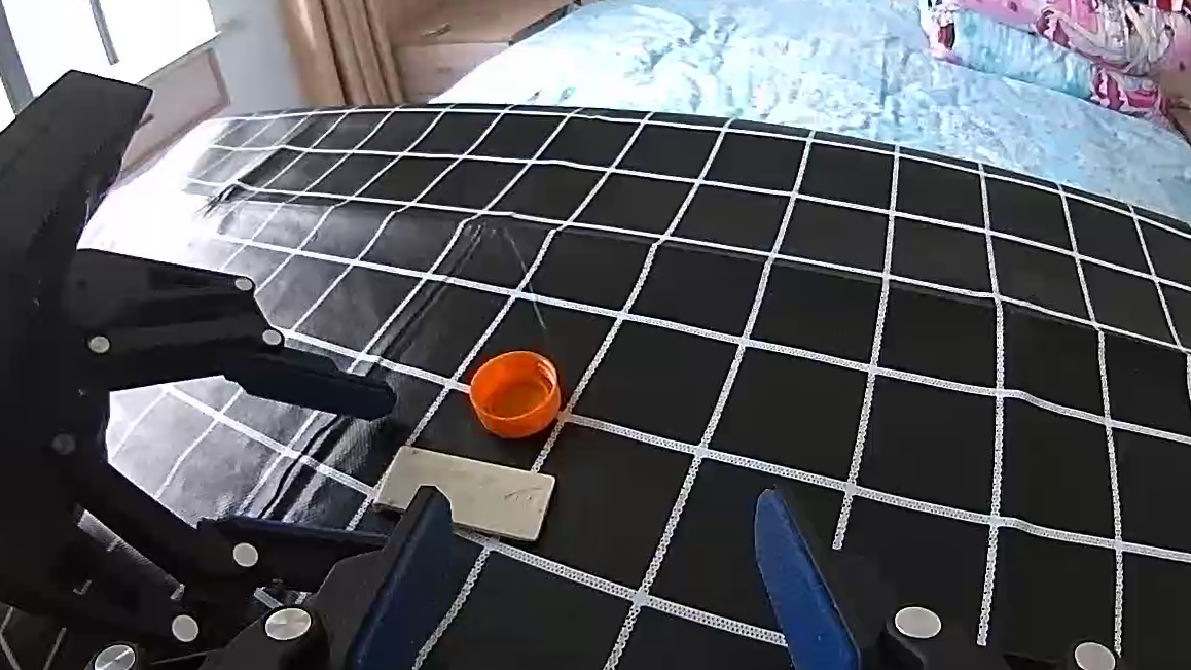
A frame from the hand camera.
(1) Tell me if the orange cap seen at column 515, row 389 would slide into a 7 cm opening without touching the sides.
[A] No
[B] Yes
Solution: B
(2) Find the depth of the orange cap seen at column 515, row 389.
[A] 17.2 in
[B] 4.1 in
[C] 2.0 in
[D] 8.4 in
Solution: D
